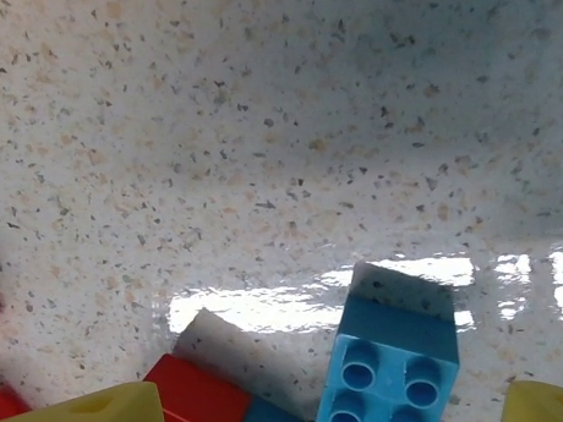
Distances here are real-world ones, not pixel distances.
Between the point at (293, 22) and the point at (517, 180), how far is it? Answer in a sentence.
They're about 6.6 centimeters apart.
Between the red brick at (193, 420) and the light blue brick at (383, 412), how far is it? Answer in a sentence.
They're about 5.5 centimeters apart.
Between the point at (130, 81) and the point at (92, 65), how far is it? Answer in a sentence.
They're about 1.1 centimeters apart.
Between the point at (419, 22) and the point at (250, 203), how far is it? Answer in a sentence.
They're about 6.3 centimeters apart.
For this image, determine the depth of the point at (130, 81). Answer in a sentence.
I'd estimate 13.2 centimeters.
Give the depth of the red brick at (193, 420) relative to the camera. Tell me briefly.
13.9 centimeters from the camera.
